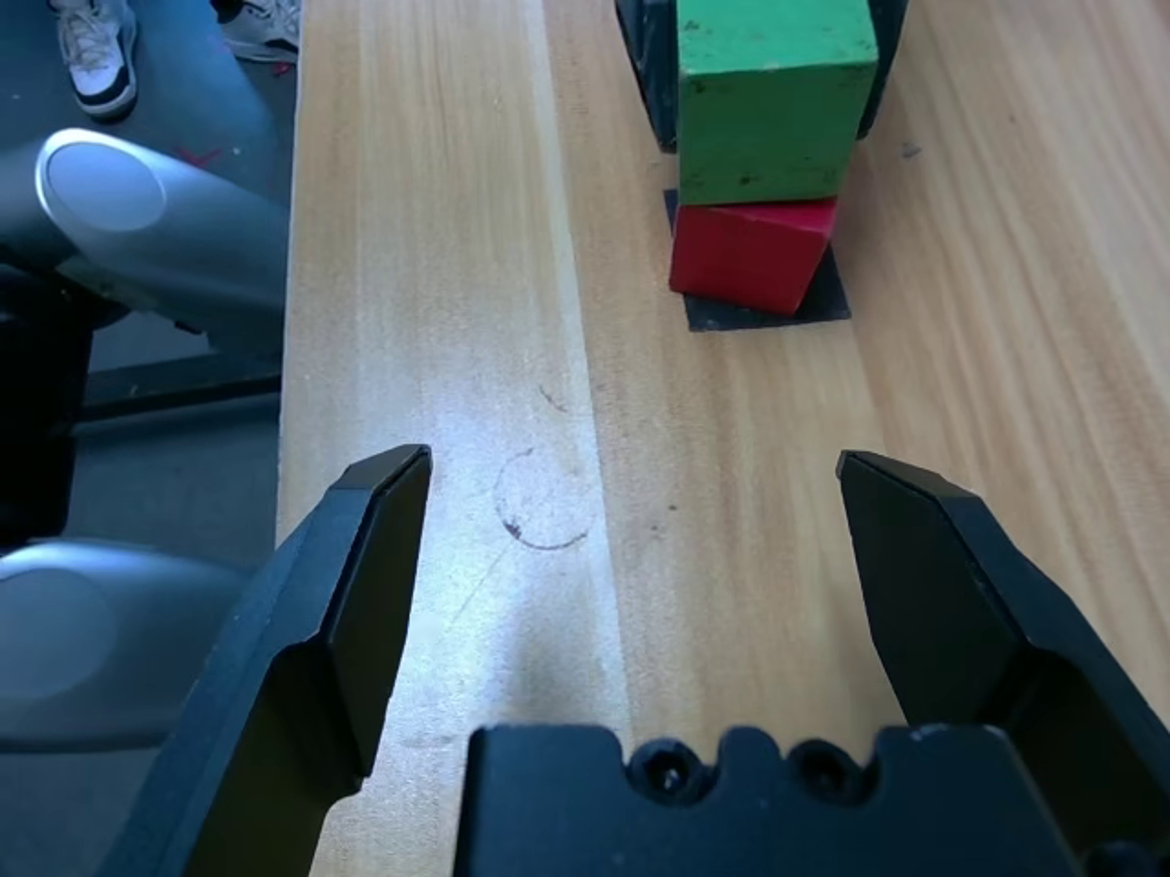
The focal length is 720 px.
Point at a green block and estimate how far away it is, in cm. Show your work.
Pixel: (774, 72)
Edges: (680, 102), (865, 102)
Span in the image = 865 - 680 = 185 px
Actual span ≈ 4.2 cm
Distance from the camera = focal length * actual span / span in the image = 720 * 4.2 / 185 = 16.3 cm
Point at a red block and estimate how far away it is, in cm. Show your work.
Pixel: (744, 254)
Edges: (675, 243), (820, 257)
Span in the image = sqrt((820 - 675)^2 + (257 - 243)^2) = 146 px
Actual span ≈ 4.1 cm
Distance from the camera = focal length * actual span / span in the image = 720 * 4.1 / 146 = 20.2 cm
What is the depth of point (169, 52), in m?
1.370
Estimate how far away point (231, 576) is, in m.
0.381
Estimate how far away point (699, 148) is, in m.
0.174
